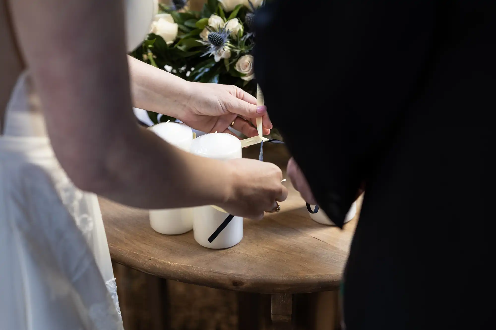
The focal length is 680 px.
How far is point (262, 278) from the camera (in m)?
0.85
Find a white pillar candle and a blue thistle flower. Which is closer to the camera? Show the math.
White pillar candle: at (208, 213), depth ≈ 89.9 cm
Blue thistle flower: at (217, 44), depth ≈ 108.1 cm
Compare the depths: 89.9 < 108.1
Closer: white pillar candle
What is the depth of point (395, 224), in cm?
64.8
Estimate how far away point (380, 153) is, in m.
0.66
